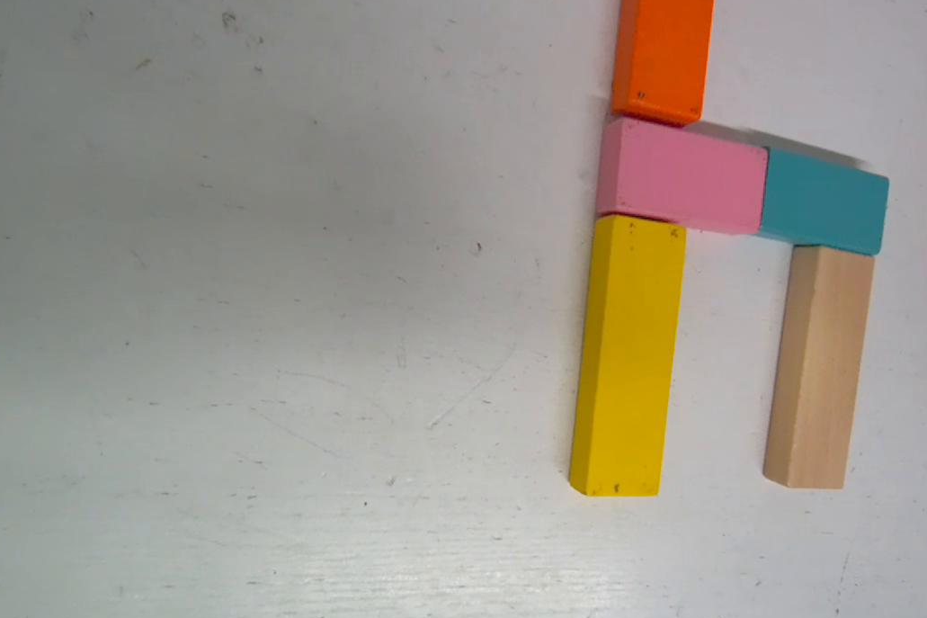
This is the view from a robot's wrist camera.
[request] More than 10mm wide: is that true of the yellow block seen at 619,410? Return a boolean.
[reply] True
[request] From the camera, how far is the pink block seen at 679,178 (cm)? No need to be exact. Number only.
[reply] 20
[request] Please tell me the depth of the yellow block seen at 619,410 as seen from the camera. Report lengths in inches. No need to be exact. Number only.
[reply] 8
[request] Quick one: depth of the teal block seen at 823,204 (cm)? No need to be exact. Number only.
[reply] 23
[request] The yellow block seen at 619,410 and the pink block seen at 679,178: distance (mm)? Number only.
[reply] 76
